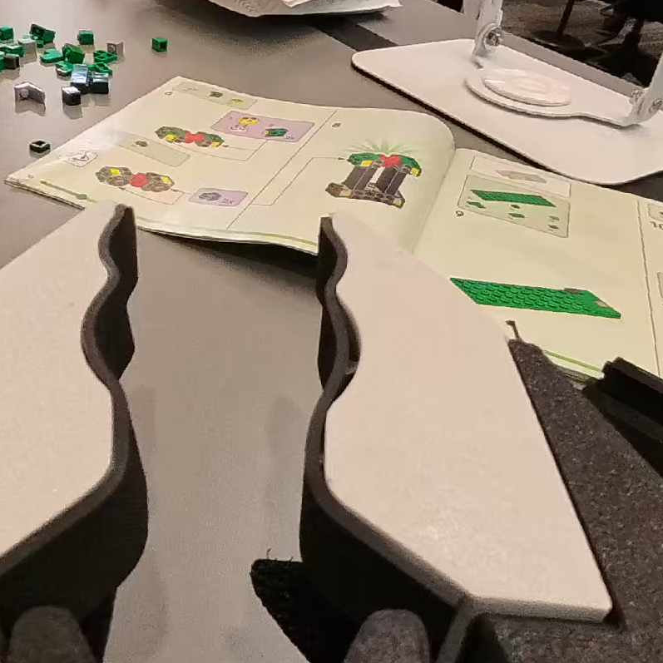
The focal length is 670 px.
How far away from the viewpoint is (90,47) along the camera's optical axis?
45.2cm

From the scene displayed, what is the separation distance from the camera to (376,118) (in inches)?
15.68

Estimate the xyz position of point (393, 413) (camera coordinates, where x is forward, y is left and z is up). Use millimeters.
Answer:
(85, -6, -9)

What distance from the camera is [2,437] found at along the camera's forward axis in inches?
2.90

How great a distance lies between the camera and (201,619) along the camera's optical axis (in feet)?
0.562

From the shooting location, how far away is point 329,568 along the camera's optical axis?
0.254 ft

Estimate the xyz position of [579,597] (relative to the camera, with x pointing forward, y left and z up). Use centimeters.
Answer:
(7.0, -2.2, -2.4)

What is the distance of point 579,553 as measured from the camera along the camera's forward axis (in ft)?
0.240

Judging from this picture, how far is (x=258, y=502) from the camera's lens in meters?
0.200

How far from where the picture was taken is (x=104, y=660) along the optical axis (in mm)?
159

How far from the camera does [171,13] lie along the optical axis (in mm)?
536
